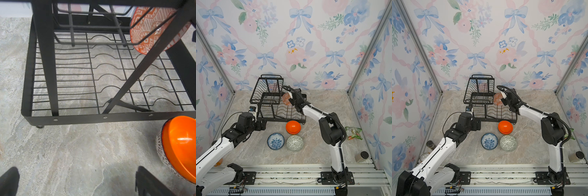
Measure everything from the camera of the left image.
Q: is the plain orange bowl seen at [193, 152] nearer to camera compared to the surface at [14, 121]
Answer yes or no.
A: no
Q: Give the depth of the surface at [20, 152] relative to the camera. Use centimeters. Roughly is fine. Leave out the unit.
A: 22
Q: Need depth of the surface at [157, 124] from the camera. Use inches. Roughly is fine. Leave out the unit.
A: 13
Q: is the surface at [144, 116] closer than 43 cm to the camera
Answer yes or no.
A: yes
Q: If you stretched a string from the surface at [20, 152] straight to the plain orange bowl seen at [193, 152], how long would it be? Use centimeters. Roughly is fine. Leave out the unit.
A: 35
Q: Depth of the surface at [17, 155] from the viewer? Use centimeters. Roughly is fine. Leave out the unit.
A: 22
